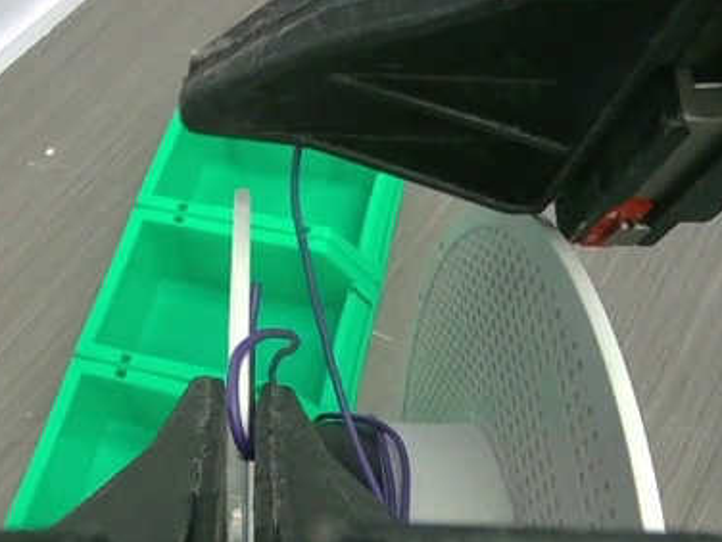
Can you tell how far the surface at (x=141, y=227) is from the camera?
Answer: Approx. 566 mm
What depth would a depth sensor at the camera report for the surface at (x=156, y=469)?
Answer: Approx. 95 mm
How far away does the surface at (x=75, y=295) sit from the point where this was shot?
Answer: Approx. 624 mm
